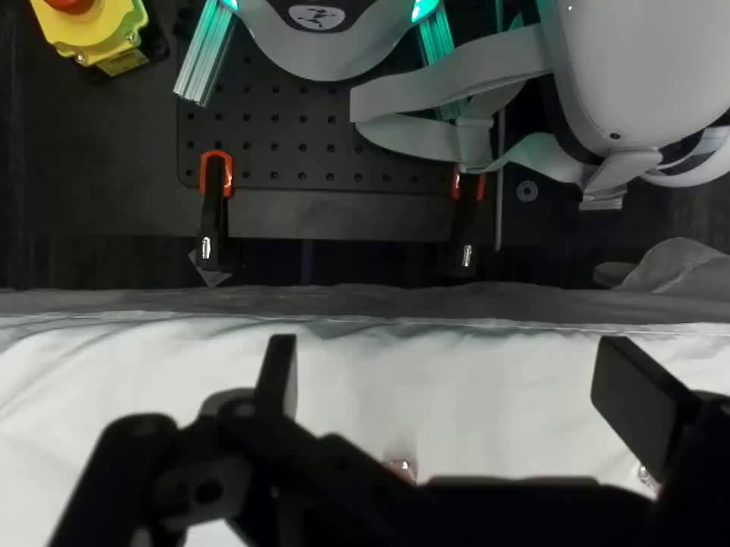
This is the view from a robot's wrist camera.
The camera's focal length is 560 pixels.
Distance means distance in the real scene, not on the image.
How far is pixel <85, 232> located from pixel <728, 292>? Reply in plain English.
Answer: I'd say 643 millimeters.
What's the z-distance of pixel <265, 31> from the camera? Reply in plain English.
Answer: It's about 475 millimeters away.
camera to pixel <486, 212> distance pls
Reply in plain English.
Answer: 519 millimeters from the camera.
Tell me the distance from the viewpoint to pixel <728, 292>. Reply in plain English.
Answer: About 588 millimeters.
